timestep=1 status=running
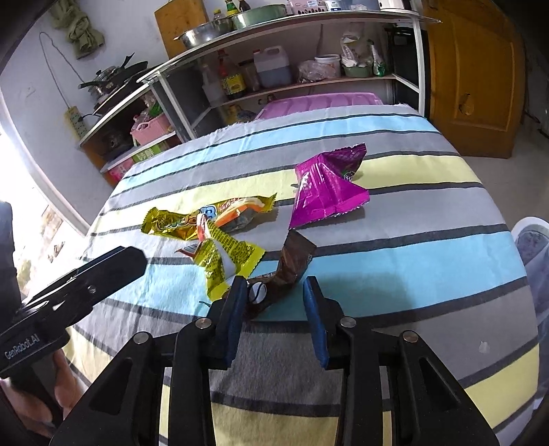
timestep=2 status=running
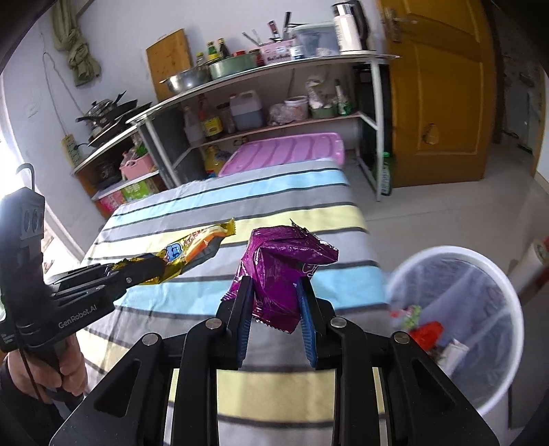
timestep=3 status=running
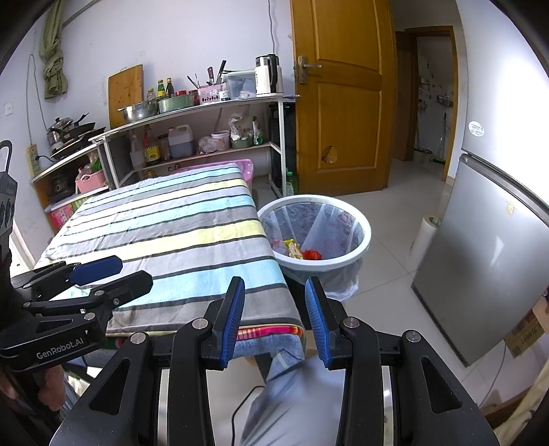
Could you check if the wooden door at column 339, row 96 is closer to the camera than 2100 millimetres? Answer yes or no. yes
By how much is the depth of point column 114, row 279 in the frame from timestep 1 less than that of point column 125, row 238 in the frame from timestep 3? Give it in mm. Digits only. 250
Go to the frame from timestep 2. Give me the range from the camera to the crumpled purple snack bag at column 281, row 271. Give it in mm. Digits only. 115
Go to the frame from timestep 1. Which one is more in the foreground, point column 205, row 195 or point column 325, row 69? point column 205, row 195
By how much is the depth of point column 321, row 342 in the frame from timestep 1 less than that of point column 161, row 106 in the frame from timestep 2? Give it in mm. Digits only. 619
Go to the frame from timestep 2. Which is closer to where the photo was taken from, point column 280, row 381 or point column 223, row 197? point column 280, row 381
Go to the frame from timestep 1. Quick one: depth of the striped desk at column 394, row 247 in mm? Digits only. 125
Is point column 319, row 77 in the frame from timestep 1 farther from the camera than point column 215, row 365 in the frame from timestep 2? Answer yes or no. yes
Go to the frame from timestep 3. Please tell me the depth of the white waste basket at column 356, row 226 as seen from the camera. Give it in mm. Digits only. 439
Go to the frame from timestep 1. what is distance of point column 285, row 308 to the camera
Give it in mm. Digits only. 124
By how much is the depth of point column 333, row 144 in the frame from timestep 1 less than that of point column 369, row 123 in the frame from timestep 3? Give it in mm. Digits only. 1020
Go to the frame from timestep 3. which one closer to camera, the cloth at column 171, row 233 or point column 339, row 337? point column 339, row 337
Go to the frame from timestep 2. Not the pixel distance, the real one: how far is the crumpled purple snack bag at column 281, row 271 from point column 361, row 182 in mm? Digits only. 1181
